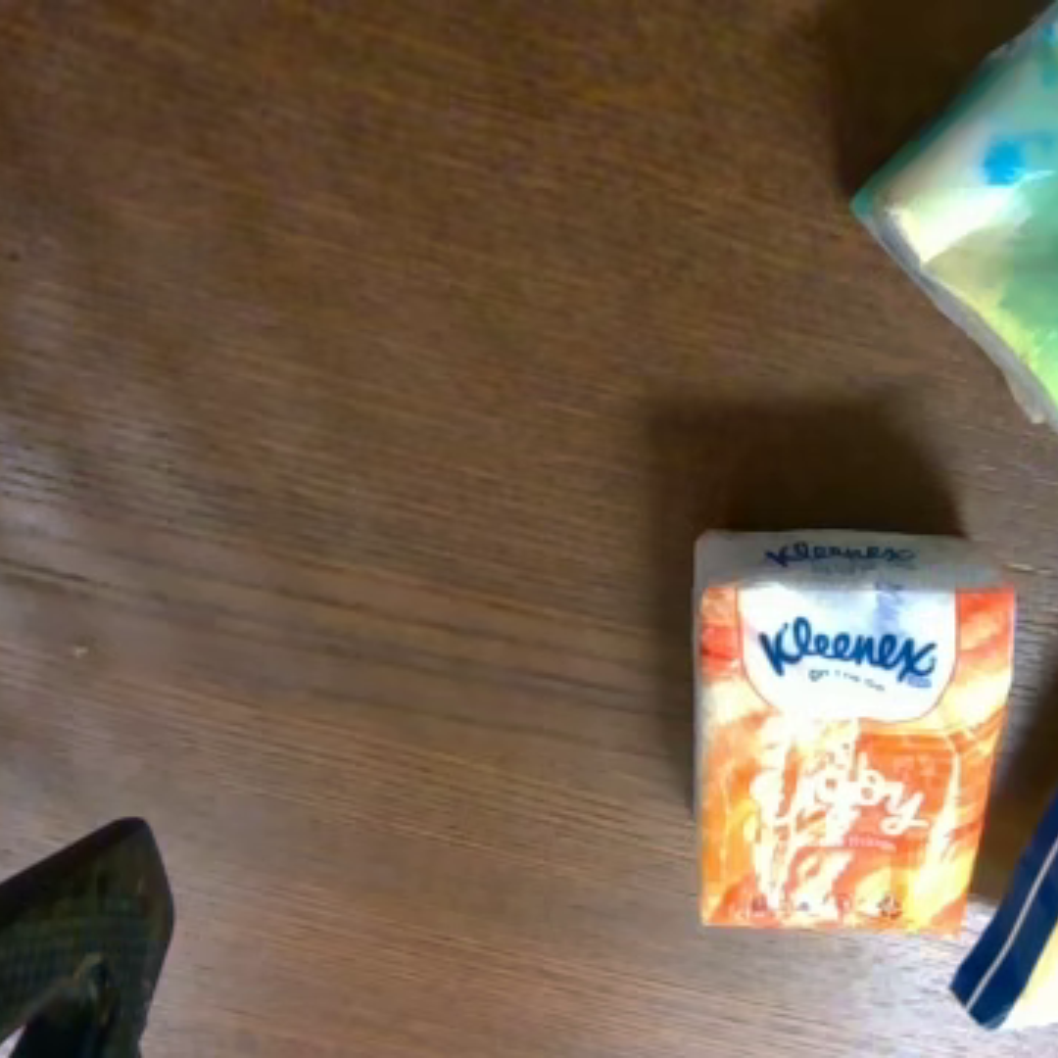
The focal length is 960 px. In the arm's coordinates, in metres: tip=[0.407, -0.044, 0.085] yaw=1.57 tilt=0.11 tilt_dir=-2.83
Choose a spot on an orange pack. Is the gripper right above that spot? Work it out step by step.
Orange pack: at (856, 621)
Going straight down, the gripper lands at: (655, 540)
Offset right in the image ≈ 0.034 m
Offset up in the image ≈ -0.002 m
Image right, in the arm's axes = (cos(yaw), sin(yaw)) = (cos(1.57), sin(1.57)) = (0.001, 1.000)
Image up, in the arm's axes = (-sin(yaw), cos(yaw)) = (-1.000, 0.001)
Move = offset right × image right + offset up × image up = 0.034 × (0.001, 1.000) + (-0.002) × (-1.000, 0.001) = (0.002, 0.034) m
New position = tip + move = (0.407, -0.044) + (0.002, 0.034) = (0.409, -0.010) m
Distance to move = √(0.002² + 0.034²) = 0.034 m
Lined up (within 0.02 m)? 0.034 ≥ 0.02, so no
